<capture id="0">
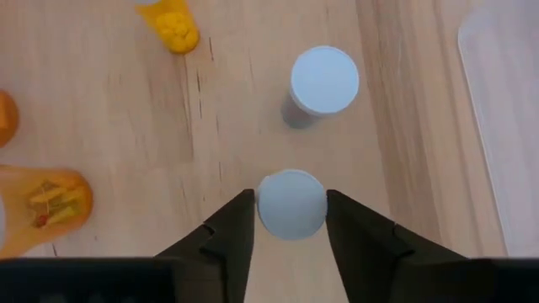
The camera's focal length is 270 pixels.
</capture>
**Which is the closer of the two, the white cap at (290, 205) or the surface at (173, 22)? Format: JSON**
{"value": "white cap at (290, 205)"}

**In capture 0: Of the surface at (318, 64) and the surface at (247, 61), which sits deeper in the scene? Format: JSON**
{"value": "surface at (247, 61)"}

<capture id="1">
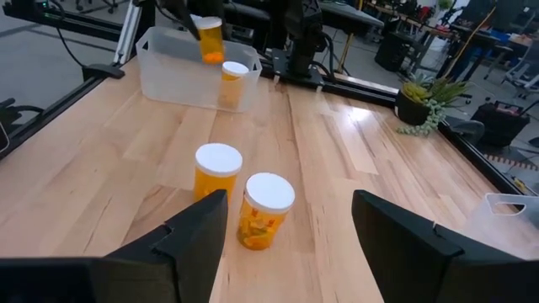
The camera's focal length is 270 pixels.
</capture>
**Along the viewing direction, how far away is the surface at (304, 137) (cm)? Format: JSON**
{"value_cm": 47.3}

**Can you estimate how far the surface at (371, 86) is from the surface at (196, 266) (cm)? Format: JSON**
{"value_cm": 75.3}

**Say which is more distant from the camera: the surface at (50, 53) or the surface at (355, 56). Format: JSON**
{"value": "surface at (355, 56)"}

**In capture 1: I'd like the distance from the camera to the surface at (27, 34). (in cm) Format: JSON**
{"value_cm": 233.1}

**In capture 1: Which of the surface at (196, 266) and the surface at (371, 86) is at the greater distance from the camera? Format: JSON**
{"value": "surface at (371, 86)"}

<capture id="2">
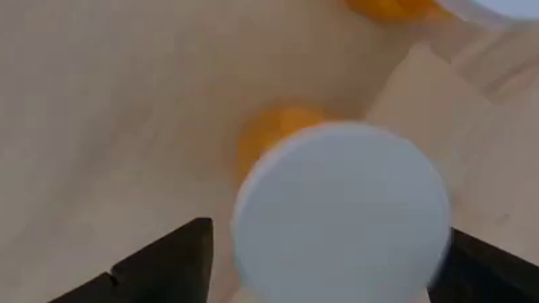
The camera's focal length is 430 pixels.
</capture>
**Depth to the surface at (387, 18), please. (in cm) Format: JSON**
{"value_cm": 13.1}

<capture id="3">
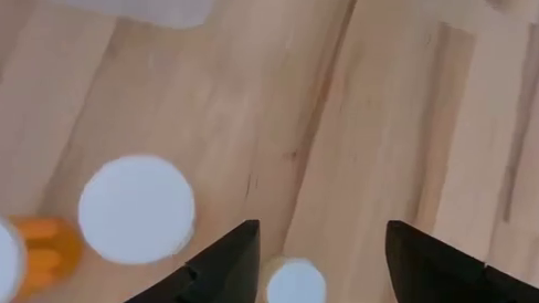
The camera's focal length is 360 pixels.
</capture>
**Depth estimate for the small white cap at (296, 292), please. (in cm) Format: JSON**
{"value_cm": 15.0}

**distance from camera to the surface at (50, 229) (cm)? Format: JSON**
{"value_cm": 19.5}

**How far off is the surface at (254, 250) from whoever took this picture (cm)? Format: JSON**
{"value_cm": 9.1}

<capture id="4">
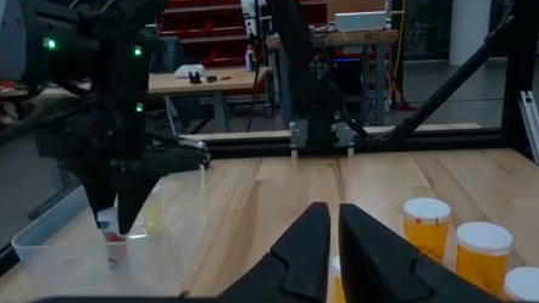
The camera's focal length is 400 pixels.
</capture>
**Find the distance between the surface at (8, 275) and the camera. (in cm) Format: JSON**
{"value_cm": 51.2}

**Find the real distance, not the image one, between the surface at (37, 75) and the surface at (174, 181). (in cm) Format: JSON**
{"value_cm": 38.0}

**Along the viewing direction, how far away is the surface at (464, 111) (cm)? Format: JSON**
{"value_cm": 323.2}

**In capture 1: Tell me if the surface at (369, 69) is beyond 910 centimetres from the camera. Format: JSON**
{"value": false}

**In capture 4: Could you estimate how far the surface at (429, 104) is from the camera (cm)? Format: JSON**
{"value_cm": 73.8}

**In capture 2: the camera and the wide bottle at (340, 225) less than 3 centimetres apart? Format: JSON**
{"value": false}

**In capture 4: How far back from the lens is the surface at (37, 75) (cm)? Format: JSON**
{"value_cm": 34.4}

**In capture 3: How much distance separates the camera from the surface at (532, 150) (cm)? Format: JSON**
{"value_cm": 23.9}

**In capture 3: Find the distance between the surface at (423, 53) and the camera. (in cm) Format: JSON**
{"value_cm": 24.5}

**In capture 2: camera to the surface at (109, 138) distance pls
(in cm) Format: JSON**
{"value_cm": 12.9}

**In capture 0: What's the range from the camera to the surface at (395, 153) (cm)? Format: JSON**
{"value_cm": 16.5}

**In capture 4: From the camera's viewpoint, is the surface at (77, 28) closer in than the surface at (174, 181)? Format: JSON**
{"value": true}

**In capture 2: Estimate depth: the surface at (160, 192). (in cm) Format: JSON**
{"value_cm": 13.5}

